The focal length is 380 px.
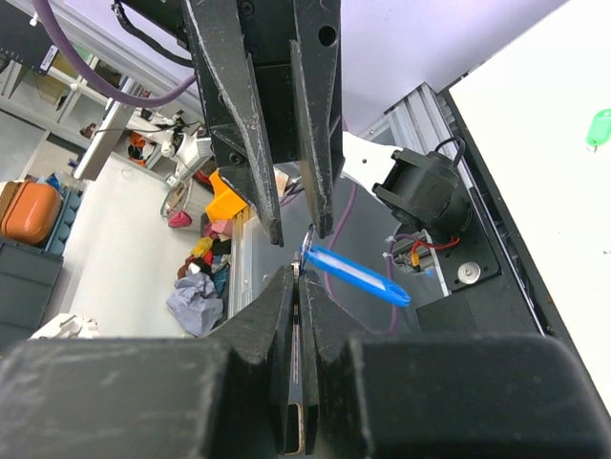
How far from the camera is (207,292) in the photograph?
7.827ft

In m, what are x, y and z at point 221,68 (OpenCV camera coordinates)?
(-0.033, -0.063, 0.149)

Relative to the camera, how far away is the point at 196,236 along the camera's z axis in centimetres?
279.8

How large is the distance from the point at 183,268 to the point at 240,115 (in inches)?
99.07

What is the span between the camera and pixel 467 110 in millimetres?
592

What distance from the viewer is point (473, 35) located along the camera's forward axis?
0.613 metres

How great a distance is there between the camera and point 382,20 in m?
0.585

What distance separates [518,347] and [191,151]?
1384 millimetres

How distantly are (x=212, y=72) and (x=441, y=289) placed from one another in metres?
0.447

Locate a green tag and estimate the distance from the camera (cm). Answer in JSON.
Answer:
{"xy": [599, 127], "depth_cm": 43.6}

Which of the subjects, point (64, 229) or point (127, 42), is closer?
point (127, 42)

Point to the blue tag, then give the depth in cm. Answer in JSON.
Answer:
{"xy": [358, 277], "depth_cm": 15.1}

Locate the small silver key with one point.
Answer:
(306, 243)

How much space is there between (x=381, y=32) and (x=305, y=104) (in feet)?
1.766

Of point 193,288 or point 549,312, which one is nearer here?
point 549,312

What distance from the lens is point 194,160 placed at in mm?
1334

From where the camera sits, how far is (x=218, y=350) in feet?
0.120

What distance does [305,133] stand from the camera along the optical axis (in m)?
0.155

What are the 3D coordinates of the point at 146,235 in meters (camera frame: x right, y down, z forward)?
(-1.060, 0.051, 2.530)

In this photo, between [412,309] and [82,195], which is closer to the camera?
[412,309]
